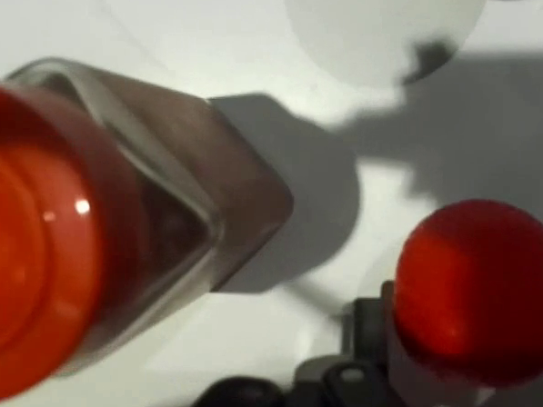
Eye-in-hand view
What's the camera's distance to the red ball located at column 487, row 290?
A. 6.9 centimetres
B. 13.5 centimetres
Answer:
B
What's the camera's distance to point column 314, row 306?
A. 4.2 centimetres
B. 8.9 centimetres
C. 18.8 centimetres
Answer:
C
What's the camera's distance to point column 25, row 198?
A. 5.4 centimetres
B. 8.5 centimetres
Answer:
B
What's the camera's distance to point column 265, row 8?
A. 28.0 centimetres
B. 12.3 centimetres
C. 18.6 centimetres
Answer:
C
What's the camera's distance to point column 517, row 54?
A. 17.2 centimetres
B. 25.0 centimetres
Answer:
A
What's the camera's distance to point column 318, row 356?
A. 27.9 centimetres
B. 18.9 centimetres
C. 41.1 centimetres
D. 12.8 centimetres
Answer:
B
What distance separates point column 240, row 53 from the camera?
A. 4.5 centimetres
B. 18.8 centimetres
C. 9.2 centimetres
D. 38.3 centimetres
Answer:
B
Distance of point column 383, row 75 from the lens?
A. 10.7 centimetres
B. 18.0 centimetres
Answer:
B
